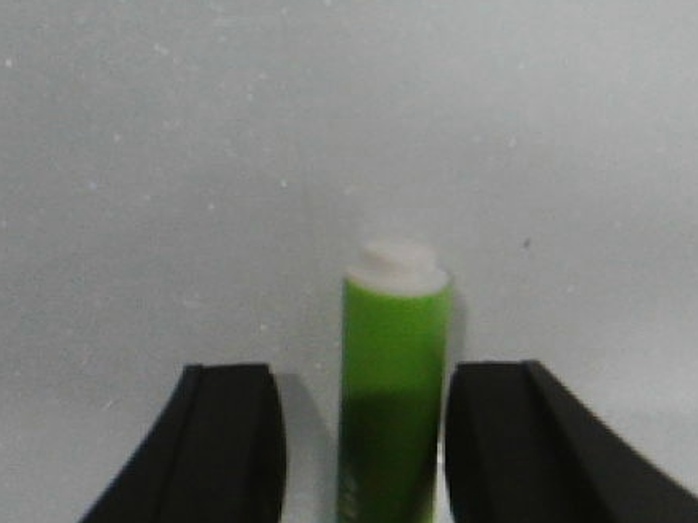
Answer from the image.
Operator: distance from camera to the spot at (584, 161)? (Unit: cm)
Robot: Its depth is about 11.6 cm.
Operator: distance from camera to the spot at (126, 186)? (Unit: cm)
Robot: Its depth is about 11.5 cm.
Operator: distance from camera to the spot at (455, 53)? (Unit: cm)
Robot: Its depth is about 11.1 cm.
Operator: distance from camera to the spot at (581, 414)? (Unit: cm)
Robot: Its depth is about 9.7 cm.
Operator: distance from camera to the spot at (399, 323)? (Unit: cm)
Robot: Its depth is about 11.0 cm.
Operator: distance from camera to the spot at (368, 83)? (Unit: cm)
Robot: Its depth is about 11.2 cm.
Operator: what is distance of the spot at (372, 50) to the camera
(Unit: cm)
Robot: About 11.1 cm from the camera.
